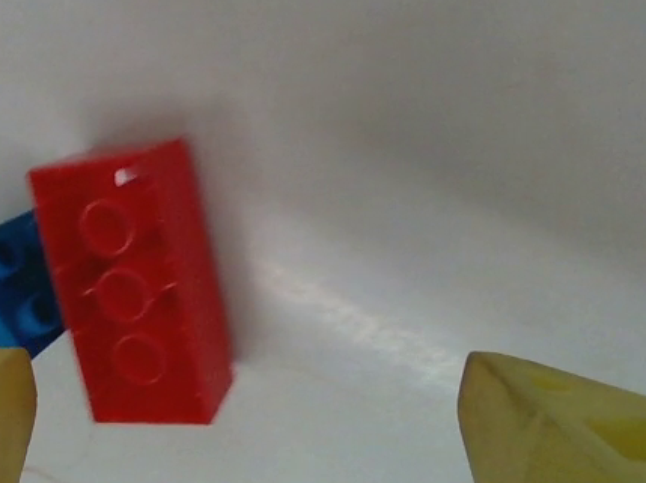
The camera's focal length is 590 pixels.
If you kept only the pixel columns with index above width / 2, would the red lego at x=119, y=217 still be visible?
No.
After turning this image 90 degrees to the left, is the red lego at x=119, y=217 in the bottom or top half?
Bottom.
